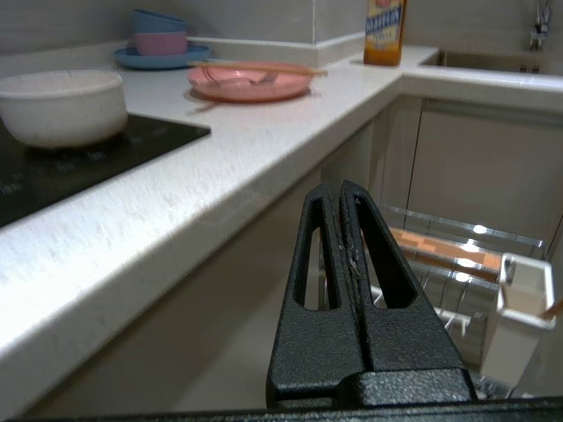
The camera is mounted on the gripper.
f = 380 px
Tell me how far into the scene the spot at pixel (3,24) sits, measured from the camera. 27 in
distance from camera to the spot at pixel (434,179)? 33 in
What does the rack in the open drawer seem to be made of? It seems to be made of shiny metal wire.
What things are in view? There is a white bowl or pot on a black cooktop, a pink plate with utensils, stacked blue and pink dishes, a bottle, a sink with a faucet, an open drawer with a rack and a white container, and a black gripper.
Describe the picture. A black gripper is held beside a white kitchen counter with dishes, a cooktop and a bottle on it, above an open drawer with a wire rack.
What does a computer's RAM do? It temporarily holds the data and programs the computer is currently using.
